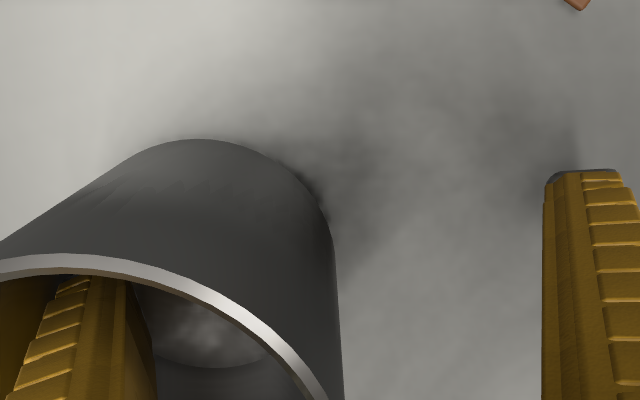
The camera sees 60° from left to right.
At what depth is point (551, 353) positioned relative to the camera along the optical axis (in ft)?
0.285

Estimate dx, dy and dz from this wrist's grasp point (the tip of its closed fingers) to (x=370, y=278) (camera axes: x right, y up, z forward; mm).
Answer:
(12, -9, 25)

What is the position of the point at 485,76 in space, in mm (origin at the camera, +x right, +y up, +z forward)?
(50, 38, 170)

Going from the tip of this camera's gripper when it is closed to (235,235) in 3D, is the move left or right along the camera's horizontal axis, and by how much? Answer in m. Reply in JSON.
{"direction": "left", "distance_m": 0.022}

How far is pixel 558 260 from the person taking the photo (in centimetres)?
11.2

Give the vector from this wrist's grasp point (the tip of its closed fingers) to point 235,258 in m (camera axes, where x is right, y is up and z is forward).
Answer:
(-0.021, 0.007, -0.065)

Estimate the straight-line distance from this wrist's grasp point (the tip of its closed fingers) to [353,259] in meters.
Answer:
0.024

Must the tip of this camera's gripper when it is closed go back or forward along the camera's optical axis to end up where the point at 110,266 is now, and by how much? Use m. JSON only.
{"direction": "back", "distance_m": 0.081}

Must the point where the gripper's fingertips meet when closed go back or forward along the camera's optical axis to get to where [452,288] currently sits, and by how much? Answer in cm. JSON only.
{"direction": "forward", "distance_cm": 2.5}

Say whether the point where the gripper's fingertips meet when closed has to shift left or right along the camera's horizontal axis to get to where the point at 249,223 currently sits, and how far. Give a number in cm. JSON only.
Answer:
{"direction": "left", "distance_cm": 2.0}

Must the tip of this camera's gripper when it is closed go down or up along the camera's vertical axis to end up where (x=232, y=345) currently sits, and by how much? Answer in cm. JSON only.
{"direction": "down", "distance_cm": 3.3}

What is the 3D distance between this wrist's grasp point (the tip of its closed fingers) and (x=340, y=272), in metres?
0.025

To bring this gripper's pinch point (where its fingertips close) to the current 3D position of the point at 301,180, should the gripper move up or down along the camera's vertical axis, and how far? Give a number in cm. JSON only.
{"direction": "up", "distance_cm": 2.5}

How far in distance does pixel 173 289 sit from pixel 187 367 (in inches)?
4.76

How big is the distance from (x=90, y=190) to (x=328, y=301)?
2.36 inches

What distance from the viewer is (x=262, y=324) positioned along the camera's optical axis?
0.090 metres

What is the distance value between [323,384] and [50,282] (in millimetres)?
103

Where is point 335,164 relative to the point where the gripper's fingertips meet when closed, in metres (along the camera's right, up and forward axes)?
(0.000, 0.030, 0.012)

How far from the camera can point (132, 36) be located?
0.551 ft

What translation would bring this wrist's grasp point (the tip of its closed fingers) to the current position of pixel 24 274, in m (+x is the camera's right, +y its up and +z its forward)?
(-0.051, 0.007, -0.080)
